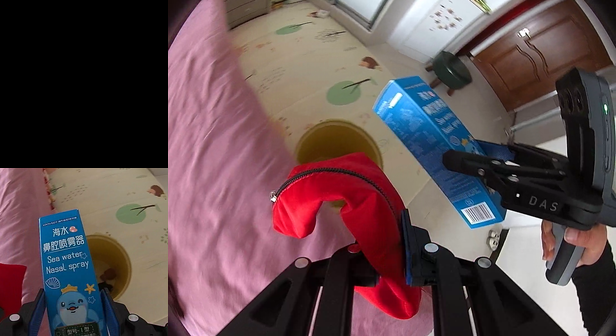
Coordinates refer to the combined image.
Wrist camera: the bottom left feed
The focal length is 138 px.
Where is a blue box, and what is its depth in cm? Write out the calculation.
Pixel: (72, 290)
Endpoints: (46, 304), (99, 294)
Span in the image = √((99 − 46)² + (304 − 294)²) = 54 px
Physical span ≈ 4.4 cm
Distance = focal length × physical span / span in the image = 138 × 4.4 / 54 = 11.2 cm
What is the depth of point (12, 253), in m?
0.319
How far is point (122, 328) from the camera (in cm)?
6.9
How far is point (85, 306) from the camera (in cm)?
10.3
